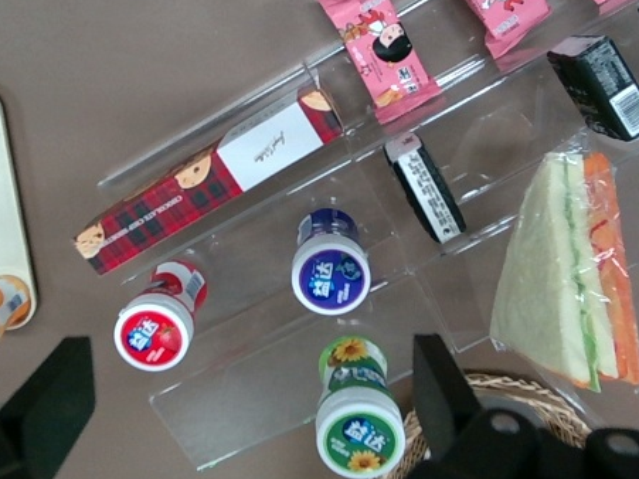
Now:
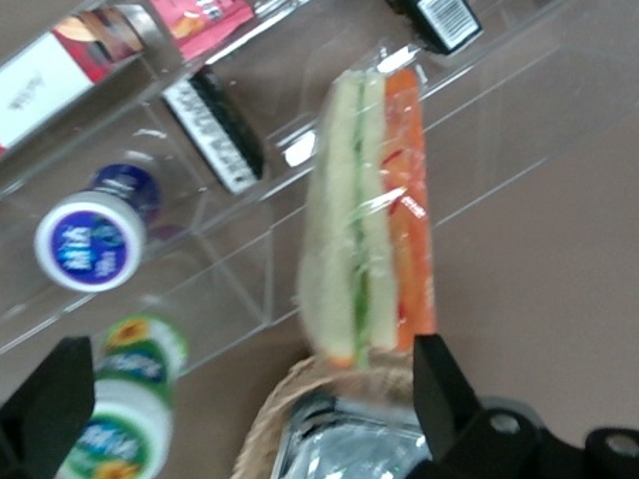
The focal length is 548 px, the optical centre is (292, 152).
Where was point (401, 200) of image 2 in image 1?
[609, 260]
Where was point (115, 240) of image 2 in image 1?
[353, 274]
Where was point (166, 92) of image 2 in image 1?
[399, 159]
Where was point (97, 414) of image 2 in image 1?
[358, 412]
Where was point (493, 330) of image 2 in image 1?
hidden
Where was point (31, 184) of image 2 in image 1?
[226, 217]
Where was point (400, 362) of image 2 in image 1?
[536, 394]
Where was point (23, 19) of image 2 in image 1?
[233, 78]
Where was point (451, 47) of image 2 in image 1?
[632, 136]
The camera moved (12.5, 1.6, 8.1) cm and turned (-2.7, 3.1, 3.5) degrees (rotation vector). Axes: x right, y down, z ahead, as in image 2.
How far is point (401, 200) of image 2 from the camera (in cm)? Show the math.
Same point in image 1: (609, 260)
Lens distortion: small
Without the rotation = (609, 260) rotated by (2.7, -3.1, -3.5) degrees = (573, 213)
Parallax in x = 573 - 401 = 172 px
Pixels from centre = 573 - 292 = 281 px
Depth = (focal length · move right - pixels from centre · move ahead) / parallax = (548 · 12.5 - 281 · 8.1) / 172 = (6850 - 2276.1) / 172 = 4573.9 / 172 = 26.6 cm
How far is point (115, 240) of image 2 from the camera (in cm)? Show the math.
Same point in image 1: (353, 274)
Lens distortion: small
Without the rotation = (353, 274) rotated by (2.7, -3.1, -3.5) degrees = (329, 244)
Parallax in x = 329 - 115 = 214 px
Pixels from centre = 329 - 292 = 37 px
Depth = (focal length · move right - pixels from centre · move ahead) / parallax = (548 · 12.5 - 37 · 8.1) / 214 = (6850 - 299.7) / 214 = 6550.3 / 214 = 30.6 cm
